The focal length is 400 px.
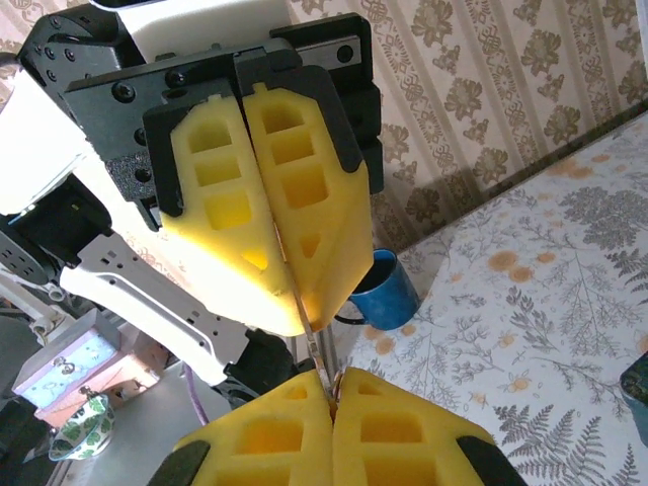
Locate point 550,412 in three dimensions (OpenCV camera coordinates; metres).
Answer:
(0.209, 0.159, 0.367)

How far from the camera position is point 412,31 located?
2.015ft

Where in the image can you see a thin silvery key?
(314,346)

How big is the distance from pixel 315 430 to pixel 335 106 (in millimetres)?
80

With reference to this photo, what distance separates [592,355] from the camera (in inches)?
15.20

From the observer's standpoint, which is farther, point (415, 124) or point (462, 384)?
point (415, 124)

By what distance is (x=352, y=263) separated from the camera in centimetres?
9.9

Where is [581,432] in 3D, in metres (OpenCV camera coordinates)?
(0.222, 0.166, 0.341)

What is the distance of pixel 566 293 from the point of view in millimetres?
455

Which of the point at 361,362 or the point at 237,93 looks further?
the point at 361,362

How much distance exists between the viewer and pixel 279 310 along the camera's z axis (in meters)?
0.087

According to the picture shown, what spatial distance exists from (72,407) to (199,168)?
881 millimetres

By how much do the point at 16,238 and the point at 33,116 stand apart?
0.153 metres

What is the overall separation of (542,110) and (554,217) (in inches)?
9.56

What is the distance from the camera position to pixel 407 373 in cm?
49.0

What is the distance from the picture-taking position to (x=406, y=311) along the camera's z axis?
55.0 cm

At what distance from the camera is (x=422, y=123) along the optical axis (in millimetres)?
679
